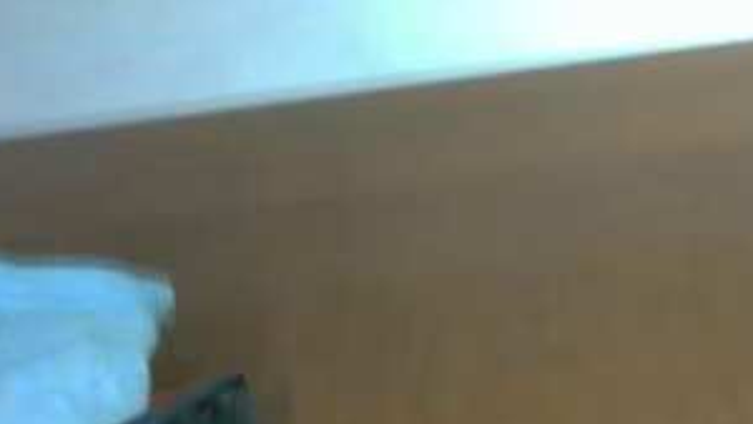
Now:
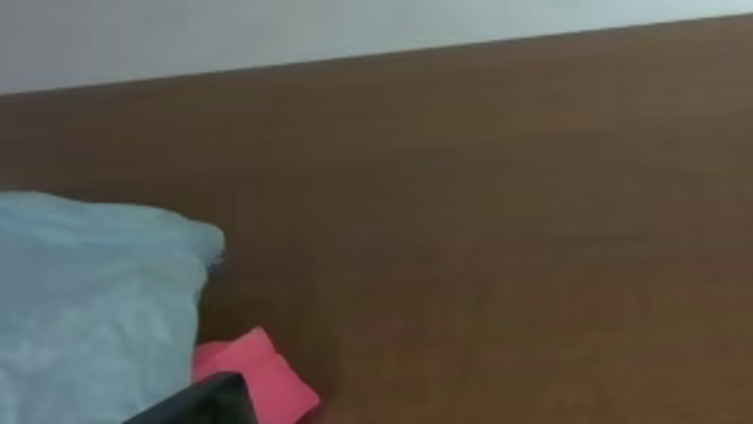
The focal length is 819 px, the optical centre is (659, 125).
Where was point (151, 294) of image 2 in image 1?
[103, 358]
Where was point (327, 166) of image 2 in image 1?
[278, 214]
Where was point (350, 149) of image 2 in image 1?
[300, 195]
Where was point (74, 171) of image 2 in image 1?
[15, 227]
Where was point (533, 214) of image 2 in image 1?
[485, 256]
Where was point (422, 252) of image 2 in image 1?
[376, 298]
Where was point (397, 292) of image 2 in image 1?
[352, 340]
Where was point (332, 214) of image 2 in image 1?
[284, 263]
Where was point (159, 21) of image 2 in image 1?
[101, 69]
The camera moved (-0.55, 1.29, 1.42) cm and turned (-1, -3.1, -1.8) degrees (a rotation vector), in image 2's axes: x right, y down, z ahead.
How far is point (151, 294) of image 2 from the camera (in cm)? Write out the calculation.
Match in image 1: (103, 358)
Lens distortion: too large to triangulate
Depth ~ 30.5 cm
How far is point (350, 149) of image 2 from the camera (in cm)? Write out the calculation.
Match in image 1: (300, 195)
Lens distortion: small
Corrected for the turn = (300, 195) rotated by (1, 3.1, 1.8) degrees = (350, 169)
Disparity in y = 169 - 149 = 20 px
Pixels from centre = 169 - 125 = 44 px
Depth = (focal length * move down - pixels from centre * move ahead) / disparity = (819 * 1.29 - 44 * 1.42) / 20 = (1056.51 - 62.48) / 20 = 994.03 / 20 = 49.7 cm
